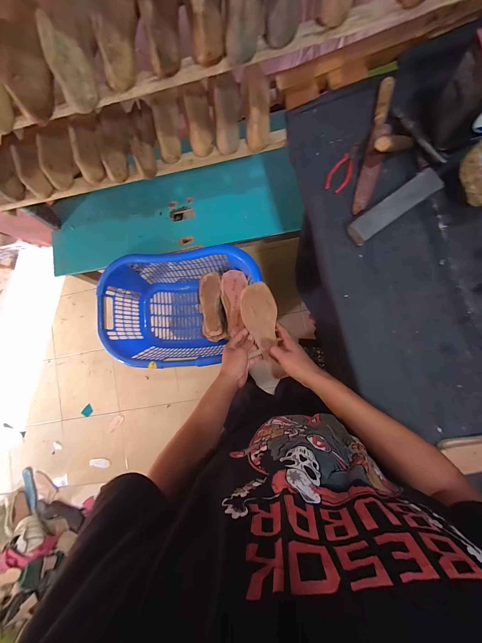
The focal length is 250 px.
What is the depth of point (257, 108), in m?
0.572
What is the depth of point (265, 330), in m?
0.589
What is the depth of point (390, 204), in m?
0.512
